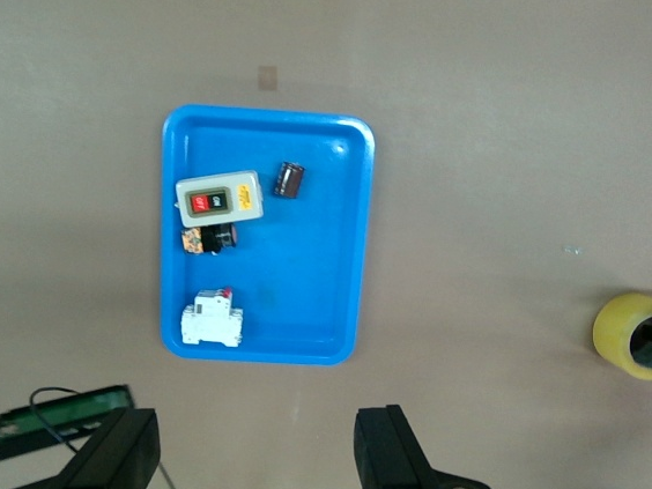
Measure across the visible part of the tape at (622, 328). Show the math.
True size ≈ 10.1 cm
Opposite edges: (622, 295), (622, 368)
Apparent size = 368 - 295 = 73 px
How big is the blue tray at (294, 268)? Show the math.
True size ≈ 32.8 cm
Opposite edges: (255, 360), (270, 110)
Apparent size = √((270 - 255)² + (360 - 110)²) = 250 px
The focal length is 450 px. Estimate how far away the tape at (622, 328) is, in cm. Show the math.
Depth = focal length · true size / apparent size = 450 · 10.1 / 73 = 62.3 cm
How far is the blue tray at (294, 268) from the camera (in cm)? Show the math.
Depth = focal length · true size / apparent size = 450 · 32.8 / 250 = 59.0 cm
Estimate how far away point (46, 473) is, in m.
0.682
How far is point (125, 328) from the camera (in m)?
0.632
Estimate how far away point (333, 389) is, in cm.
65.9
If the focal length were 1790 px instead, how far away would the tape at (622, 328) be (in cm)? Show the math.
Depth = focal length · true size / apparent size = 1790 · 10.1 / 73 = 247.7 cm
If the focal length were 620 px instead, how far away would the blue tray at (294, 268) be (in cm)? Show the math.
Depth = focal length · true size / apparent size = 620 · 32.8 / 250 = 81.3 cm
